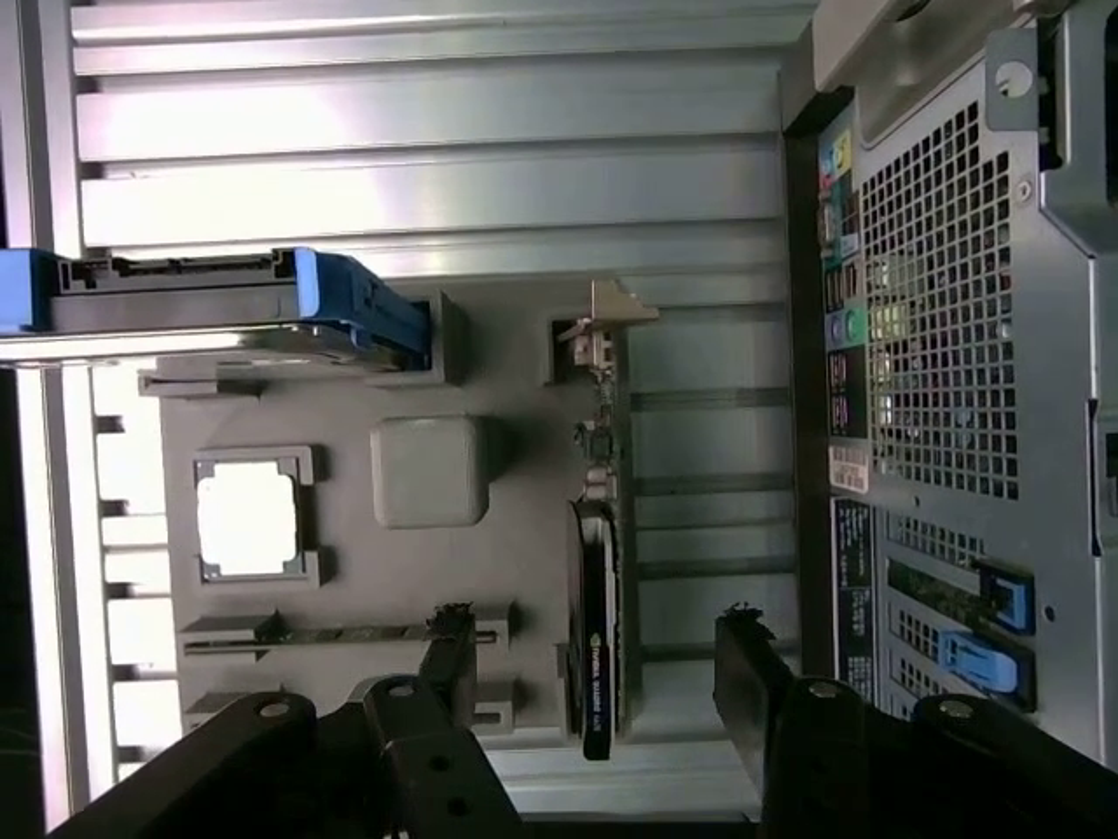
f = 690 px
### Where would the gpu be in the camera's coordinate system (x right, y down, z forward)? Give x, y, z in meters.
[0.014, 0.053, 0.241]

